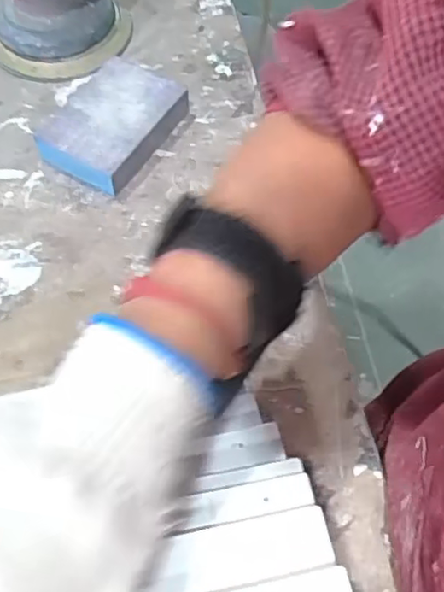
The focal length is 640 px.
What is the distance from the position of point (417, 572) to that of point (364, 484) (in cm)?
7.8

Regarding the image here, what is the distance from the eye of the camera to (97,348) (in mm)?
227

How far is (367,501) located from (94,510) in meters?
0.203

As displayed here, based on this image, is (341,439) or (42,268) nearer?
(341,439)

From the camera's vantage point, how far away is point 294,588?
224 millimetres

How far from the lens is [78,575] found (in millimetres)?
188

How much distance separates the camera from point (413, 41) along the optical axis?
0.686ft

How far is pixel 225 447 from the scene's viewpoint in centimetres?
29.6

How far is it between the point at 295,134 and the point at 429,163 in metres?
0.054

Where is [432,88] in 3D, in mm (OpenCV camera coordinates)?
(70, -69, 211)

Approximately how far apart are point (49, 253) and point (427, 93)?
0.949 ft

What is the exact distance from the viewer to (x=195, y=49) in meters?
0.522

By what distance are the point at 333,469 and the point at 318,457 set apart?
0.41 inches

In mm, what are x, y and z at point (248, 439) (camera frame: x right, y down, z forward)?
(12, 66, 297)

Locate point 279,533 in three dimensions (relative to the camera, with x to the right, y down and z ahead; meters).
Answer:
(0.022, 0.089, 0.245)

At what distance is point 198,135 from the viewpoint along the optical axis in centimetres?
47.8

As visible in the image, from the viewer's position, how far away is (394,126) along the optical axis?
21.9cm

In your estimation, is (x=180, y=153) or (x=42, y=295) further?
(x=180, y=153)

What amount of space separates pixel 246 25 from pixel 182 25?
69.4 centimetres

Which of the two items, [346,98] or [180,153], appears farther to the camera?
[180,153]

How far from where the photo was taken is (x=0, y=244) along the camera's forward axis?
43.3 cm

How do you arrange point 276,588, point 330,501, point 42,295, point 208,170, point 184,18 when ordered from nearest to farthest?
1. point 276,588
2. point 330,501
3. point 42,295
4. point 208,170
5. point 184,18

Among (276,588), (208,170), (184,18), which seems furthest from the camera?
(184,18)
